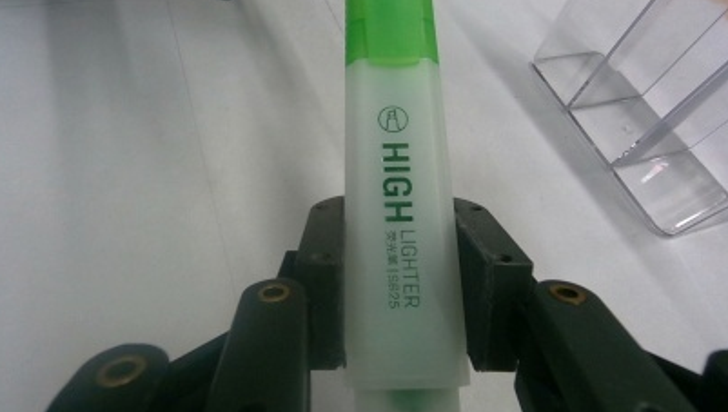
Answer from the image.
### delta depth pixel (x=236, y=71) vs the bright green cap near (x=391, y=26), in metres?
0.116

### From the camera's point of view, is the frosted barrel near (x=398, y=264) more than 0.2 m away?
No

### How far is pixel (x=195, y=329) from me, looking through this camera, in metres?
0.139

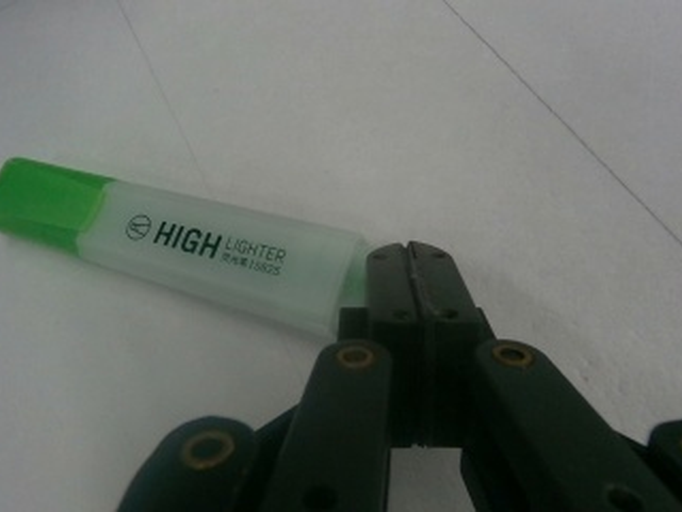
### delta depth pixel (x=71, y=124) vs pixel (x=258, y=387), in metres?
0.045

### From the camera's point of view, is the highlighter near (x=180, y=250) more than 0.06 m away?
Yes

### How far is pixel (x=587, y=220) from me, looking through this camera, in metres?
0.110

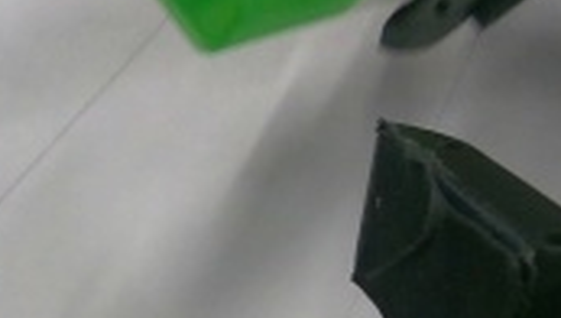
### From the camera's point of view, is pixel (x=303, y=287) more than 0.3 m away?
No

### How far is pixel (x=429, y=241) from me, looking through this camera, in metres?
0.101

